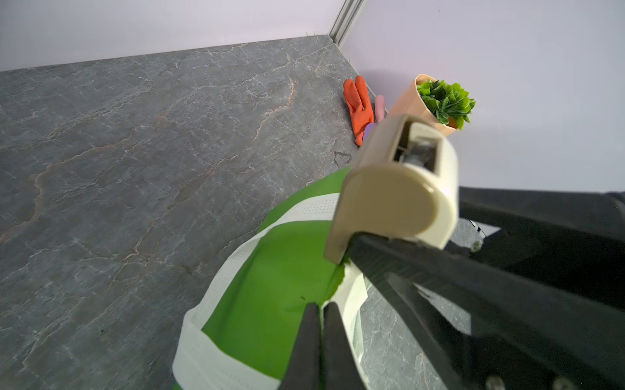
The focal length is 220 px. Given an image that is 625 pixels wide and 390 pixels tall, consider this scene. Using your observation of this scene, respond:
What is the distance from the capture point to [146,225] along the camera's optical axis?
0.847ft

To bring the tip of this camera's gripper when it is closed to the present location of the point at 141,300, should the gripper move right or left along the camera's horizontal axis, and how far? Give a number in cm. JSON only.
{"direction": "left", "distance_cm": 18.4}

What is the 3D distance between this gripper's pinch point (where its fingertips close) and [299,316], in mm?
11

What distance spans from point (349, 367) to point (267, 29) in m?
0.56

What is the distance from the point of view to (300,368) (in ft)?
0.20

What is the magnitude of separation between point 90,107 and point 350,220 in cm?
37.5

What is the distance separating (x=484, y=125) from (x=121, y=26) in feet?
2.24

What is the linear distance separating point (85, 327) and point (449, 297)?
0.31 meters

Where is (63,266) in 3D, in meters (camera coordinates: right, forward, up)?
(-0.248, 0.216, -0.069)

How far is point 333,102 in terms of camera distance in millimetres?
499

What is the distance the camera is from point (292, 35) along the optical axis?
1.733ft

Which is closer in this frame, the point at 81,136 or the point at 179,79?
the point at 81,136

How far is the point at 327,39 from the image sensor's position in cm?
59.4

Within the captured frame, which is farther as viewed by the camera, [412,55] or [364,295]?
[412,55]

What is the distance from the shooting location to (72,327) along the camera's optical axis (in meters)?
0.20

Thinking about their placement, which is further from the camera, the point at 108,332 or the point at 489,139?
the point at 489,139

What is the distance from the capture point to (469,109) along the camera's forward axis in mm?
425

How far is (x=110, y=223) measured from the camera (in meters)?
0.24

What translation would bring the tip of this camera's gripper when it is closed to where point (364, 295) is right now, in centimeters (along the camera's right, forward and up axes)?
(2.6, 2.0, 0.0)

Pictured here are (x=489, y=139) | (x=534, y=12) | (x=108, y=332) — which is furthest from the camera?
(x=489, y=139)

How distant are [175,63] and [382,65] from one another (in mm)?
476

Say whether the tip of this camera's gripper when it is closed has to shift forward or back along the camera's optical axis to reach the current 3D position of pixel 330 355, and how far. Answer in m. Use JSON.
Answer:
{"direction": "back", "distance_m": 0.029}

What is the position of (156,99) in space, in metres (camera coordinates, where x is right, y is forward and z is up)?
(-0.233, 0.320, 0.126)

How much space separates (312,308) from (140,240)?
25.6 cm

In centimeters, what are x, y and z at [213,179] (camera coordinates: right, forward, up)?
(-14.5, 31.3, 1.7)

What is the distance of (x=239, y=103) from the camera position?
1.257 ft

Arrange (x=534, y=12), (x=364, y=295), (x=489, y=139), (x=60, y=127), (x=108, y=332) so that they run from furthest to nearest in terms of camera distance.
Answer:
(x=489, y=139) > (x=534, y=12) > (x=60, y=127) > (x=108, y=332) > (x=364, y=295)
